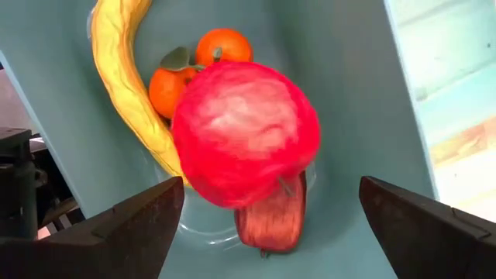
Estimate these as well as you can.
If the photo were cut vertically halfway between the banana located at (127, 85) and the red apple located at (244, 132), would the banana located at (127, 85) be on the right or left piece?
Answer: Left
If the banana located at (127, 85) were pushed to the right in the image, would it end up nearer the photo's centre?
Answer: Yes
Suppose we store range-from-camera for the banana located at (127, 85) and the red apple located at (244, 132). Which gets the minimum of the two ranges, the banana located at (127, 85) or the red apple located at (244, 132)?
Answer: The red apple
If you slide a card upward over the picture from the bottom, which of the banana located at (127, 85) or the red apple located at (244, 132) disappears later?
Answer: The banana
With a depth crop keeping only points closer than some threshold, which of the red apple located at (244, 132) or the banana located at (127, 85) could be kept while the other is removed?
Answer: The red apple
